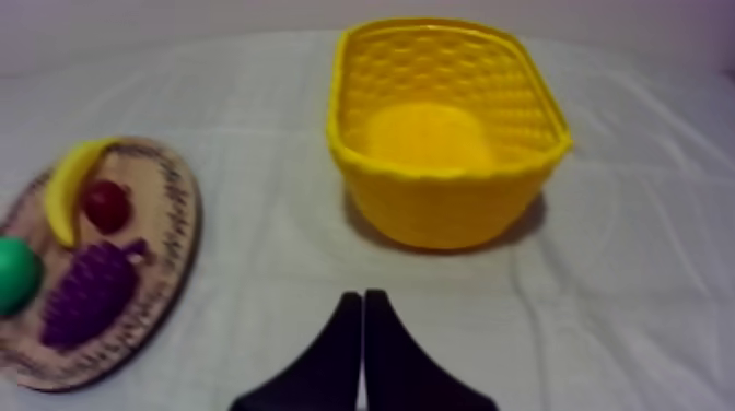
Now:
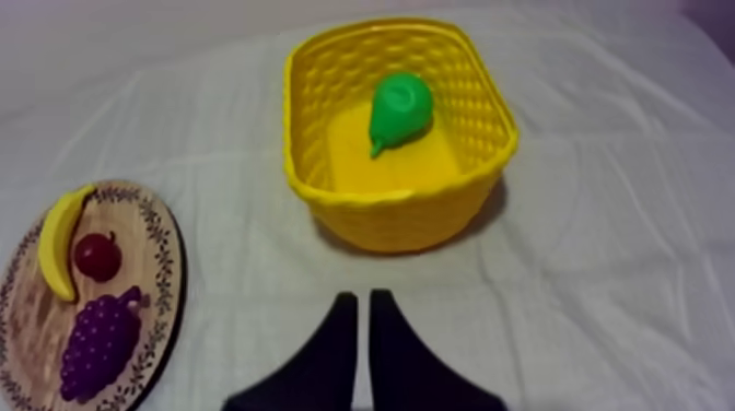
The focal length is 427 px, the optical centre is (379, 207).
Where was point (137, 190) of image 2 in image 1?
[160, 149]
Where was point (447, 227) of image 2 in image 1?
[486, 227]
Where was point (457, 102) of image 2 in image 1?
[504, 111]
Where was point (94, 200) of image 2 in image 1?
[113, 153]
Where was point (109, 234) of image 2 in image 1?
[124, 187]
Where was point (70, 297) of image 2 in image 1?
[70, 243]
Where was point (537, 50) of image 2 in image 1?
[584, 82]
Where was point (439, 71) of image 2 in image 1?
[488, 80]
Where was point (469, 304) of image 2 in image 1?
[498, 313]
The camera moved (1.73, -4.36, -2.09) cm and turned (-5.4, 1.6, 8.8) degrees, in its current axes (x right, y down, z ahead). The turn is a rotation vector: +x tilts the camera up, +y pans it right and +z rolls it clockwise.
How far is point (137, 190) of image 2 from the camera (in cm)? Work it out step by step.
Match in image 1: (160, 149)
Lens distortion: too large to triangulate
Depth ≈ 43.3 cm
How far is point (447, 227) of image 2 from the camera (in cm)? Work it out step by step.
Match in image 1: (486, 227)
Lens distortion: small
Corrected for the turn = (486, 227) rotated by (5.4, -1.6, -8.8) degrees = (472, 171)
Disparity in y = 171 - 227 = -56 px
Pixels from centre = 171 - 207 = -36 px
Depth = (focal length × move down - pixels from centre × move ahead) / disparity = (427 × (-4.36) - (-36) × (-2.09)) / (-56) = (-1861.72 - 75.24) / (-56) = -1936.96 / (-56) = 34.6 cm
